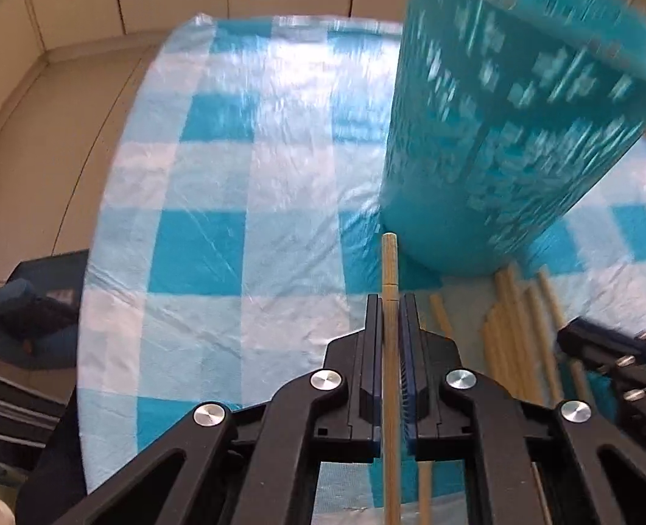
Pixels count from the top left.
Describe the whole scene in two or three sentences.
A black gripper holds a thin wooden stick upright over a table with a shiny blue and white checked cover. A teal container with a cut-out pattern stands on the table, with more wooden sticks lying near it. Pale floor tiles and some dark objects can be seen beyond the table on the left.

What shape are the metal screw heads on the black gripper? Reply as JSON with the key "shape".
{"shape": "round"}

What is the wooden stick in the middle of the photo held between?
The black gripper's two fingers

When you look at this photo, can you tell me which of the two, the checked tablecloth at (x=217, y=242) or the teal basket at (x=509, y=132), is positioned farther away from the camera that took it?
checked tablecloth

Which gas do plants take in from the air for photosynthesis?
Carbon dioxide

